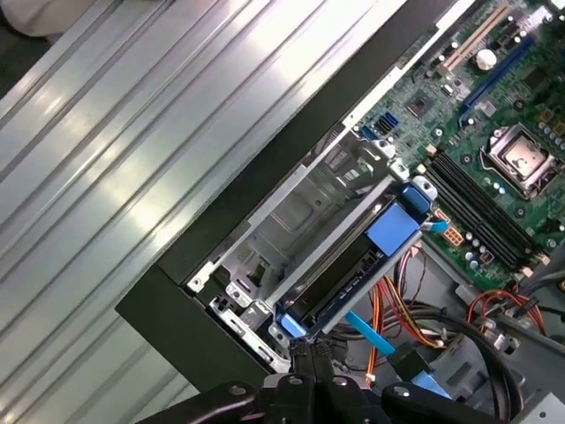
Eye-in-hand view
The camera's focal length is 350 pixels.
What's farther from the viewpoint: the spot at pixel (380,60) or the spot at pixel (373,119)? The spot at pixel (373,119) is the farther one.
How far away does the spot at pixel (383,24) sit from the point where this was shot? Roughly 19.2 centimetres.
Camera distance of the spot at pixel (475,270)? The camera is 35.0 centimetres from the spot at pixel (475,270).
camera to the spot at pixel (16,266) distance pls 37.6 centimetres from the camera.
